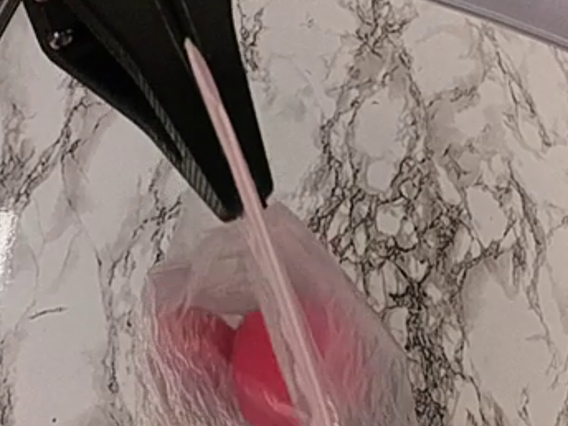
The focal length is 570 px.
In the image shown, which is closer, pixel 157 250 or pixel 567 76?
pixel 157 250

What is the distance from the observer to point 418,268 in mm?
442

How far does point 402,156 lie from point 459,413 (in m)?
0.22

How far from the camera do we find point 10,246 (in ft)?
1.24

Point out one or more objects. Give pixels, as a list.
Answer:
- zipper [281, 329]

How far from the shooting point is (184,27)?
9.7 centimetres

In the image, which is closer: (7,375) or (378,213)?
(7,375)

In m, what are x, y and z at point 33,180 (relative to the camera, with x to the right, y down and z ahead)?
(-0.191, -0.026, 0.405)

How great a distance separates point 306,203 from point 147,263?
0.13 metres

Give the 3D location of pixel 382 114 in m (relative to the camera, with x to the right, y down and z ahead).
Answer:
(0.089, -0.090, 0.508)

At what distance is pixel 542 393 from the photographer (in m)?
0.41

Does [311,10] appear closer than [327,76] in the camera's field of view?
No

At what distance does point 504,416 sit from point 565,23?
1.833 feet

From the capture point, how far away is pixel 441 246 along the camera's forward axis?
45.6 centimetres

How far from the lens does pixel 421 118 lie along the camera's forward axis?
51.7 cm

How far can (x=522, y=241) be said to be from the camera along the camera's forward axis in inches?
18.80

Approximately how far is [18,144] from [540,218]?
0.46m

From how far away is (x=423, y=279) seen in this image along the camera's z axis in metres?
0.44
